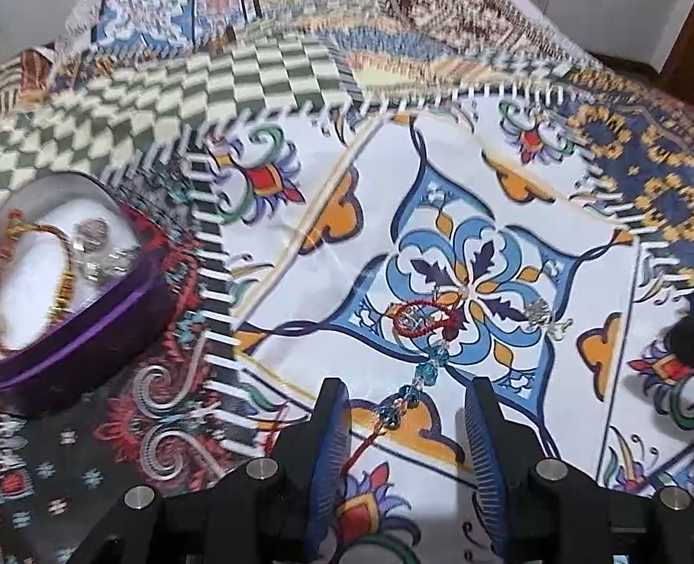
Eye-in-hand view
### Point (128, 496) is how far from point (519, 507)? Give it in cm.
7.8

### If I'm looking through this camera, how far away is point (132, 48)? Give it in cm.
37.1

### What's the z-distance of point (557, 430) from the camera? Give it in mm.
131

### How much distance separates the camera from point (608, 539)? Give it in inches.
2.0

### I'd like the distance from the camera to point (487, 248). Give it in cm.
17.4

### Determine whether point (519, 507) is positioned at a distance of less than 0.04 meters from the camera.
No.

